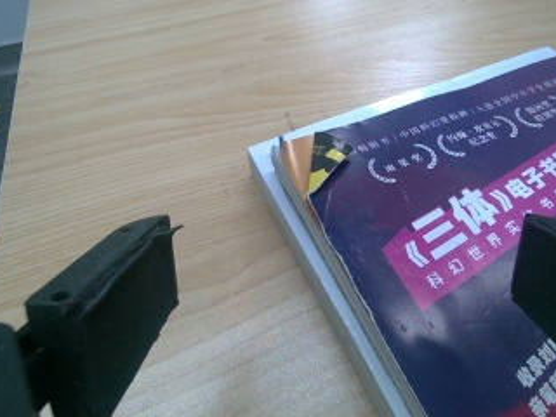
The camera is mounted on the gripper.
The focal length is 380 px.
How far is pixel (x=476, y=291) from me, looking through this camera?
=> 116 millimetres
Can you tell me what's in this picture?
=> A dark-covered paperback with Chinese text and a curled corner lies on a light wood-grain table, with black gripper fingers at the edges of the view.
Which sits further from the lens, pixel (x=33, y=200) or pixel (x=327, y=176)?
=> Pixel (x=33, y=200)
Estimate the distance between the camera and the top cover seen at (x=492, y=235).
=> 128 millimetres
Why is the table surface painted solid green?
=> It isn't green; the surface is a light wood-grain color.
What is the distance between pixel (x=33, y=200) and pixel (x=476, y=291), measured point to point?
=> 198 millimetres
